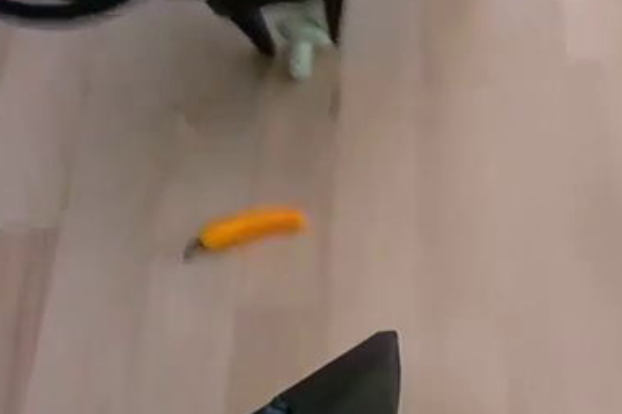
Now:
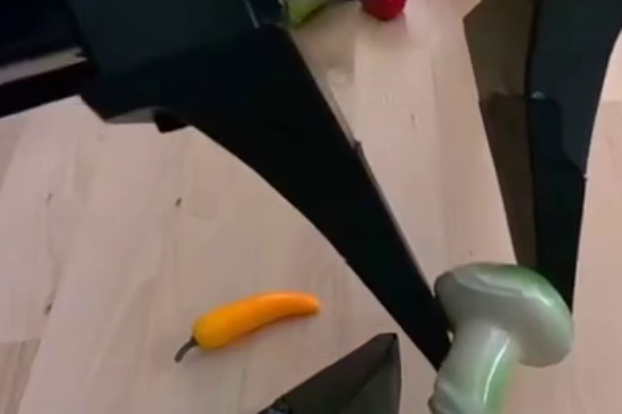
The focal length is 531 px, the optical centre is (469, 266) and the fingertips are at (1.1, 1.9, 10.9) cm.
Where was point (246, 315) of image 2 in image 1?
[244, 229]
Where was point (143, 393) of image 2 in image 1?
[156, 284]
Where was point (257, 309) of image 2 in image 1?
[254, 225]
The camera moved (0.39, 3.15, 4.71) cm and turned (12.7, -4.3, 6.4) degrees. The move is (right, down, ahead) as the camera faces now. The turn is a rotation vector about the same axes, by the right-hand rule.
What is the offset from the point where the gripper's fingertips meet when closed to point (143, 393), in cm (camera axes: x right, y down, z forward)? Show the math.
Match in image 1: (156, 284)
Lens distortion: small
Corrected for the turn = (156, 284) rotated by (-12.7, 4.3, -6.4) degrees = (207, 434)
Disparity in x = 207 - 143 = 64 px
Pixels from centre = 207 - 469 = -262 px
Depth = (focal length * move right - pixels from centre * move ahead) / disparity = (531 * 0.39 - (-262) * 4.71) / 64 = (207.09 - (-1234.02)) / 64 = 1441.11 / 64 = 22.5 cm
Right of the camera ≈ -14.0 cm
Down from the camera ≈ 5.5 cm
From the fingertips = (right, down, depth) - fingertips = (-14.0, 5.5, 22.5) - (1.1, 1.9, 10.9) = (-15.1, 3.6, 11.6) cm
Between the fingers? no
